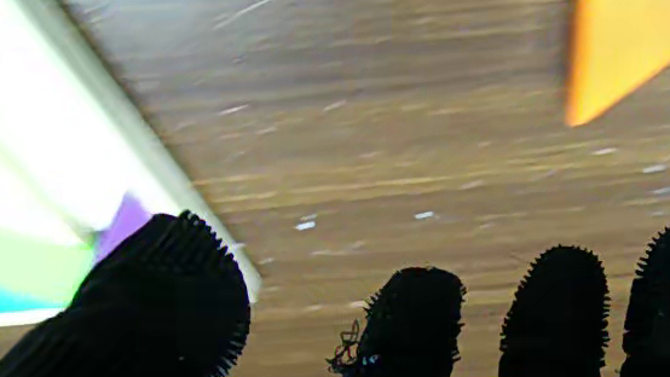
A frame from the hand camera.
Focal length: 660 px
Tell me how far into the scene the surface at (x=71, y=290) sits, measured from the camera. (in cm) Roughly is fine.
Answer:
30
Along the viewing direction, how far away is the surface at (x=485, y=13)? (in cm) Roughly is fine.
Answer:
18
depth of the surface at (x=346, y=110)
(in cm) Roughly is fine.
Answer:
22
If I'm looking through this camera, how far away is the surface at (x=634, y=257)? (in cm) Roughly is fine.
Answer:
25
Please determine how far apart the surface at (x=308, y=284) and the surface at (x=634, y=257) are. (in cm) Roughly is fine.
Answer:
14
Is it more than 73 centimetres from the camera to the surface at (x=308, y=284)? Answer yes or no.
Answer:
No.
